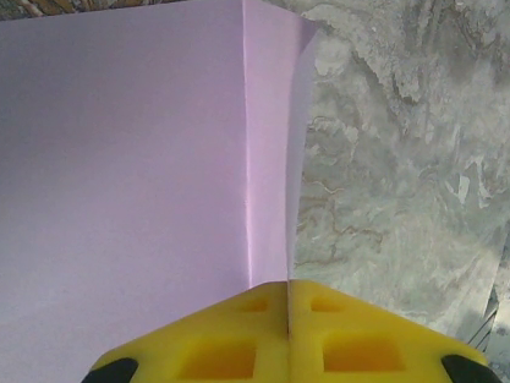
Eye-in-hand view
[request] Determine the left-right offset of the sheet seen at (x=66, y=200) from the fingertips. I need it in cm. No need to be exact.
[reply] 5 centimetres to the left.
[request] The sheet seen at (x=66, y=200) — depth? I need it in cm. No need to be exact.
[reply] 11 centimetres.
